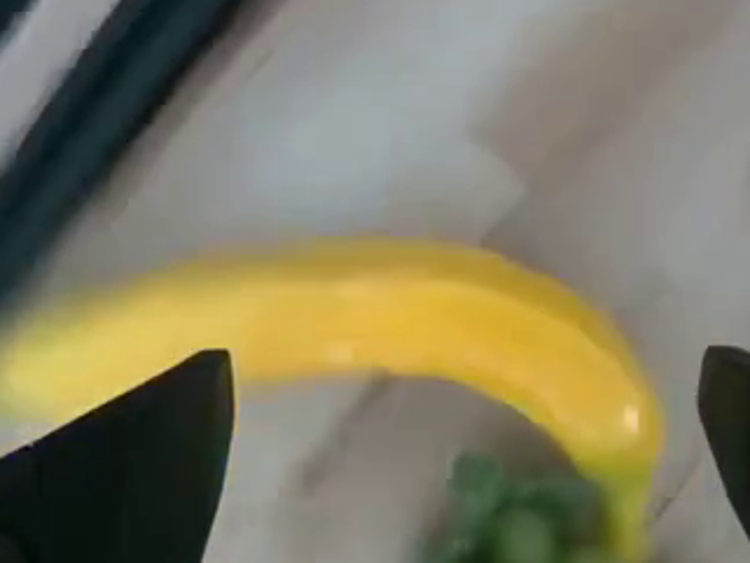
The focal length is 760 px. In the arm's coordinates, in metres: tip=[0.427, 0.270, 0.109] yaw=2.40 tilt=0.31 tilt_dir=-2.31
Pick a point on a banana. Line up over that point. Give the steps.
Banana: at (342, 330)
Going straight down, the gripper lands at: (439, 319)
Gap right in the image: about -0.024 m
Gap up in the image: about -0.003 m
Image right, in the arm's axes = (cos(yaw), sin(yaw)) = (cos(2.40), sin(2.40)) = (-0.737, 0.675)
Image up, in the arm's axes = (-sin(yaw), cos(yaw)) = (-0.675, -0.737)
Move = gap right * image right + gap up * image up = -0.024 * (-0.737, 0.675) + (-0.003) * (-0.675, -0.737) = (0.020, -0.014) m
New position = tip + move = (0.427, 0.270) + (0.020, -0.014) = (0.447, 0.256) m
Distance to move = sqrt(0.020^2 + (-0.014)^2) = 0.024 m
Lined up to begin with (within 0.02 m)? 0.024 >= 0.02, so no
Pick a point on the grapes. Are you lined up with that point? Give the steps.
Grapes: at (531, 561)
Going straight down, the gripper lands at: (439, 319)
Gap right in the image: about 0.025 m
Gap up in the image: about -0.065 m
Image right, in the arm's axes = (cos(yaw), sin(yaw)) = (cos(2.40), sin(2.40)) = (-0.737, 0.675)
Image up, in the arm's axes = (-sin(yaw), cos(yaw)) = (-0.675, -0.737)
Move = gap right * image right + gap up * image up = 0.025 * (-0.737, 0.675) + (-0.065) * (-0.675, -0.737) = (0.025, 0.065) m
New position = tip + move = (0.427, 0.270) + (0.025, 0.065) = (0.452, 0.335) m
Distance to move = sqrt(0.025^2 + 0.065^2) = 0.070 m
Lined up (within 0.02 m)? 0.070 >= 0.02, so no
